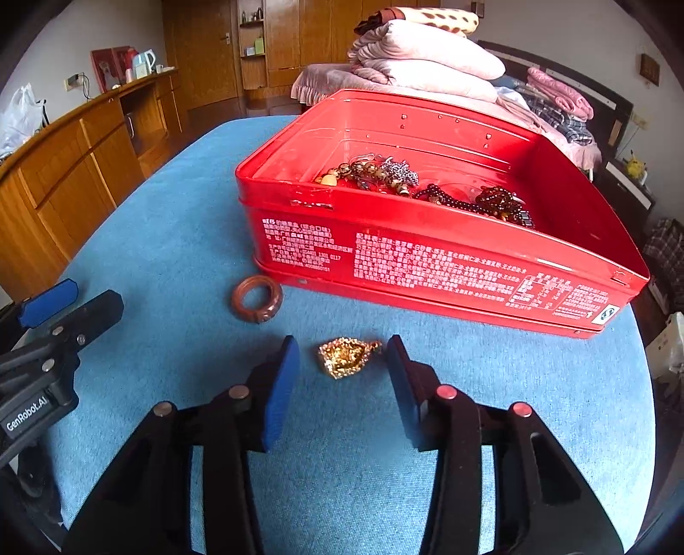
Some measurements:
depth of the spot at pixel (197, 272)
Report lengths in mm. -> Depth: 156 mm.
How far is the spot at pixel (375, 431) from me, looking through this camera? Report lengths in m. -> Maybe 0.101 m.
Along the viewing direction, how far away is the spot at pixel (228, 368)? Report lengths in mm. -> Looks like 117 mm.
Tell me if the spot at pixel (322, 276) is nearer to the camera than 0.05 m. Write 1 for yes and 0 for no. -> 0
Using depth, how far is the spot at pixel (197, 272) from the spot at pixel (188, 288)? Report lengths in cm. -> 1.4 cm or so.
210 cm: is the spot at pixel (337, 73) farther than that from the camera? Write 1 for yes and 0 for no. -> 0
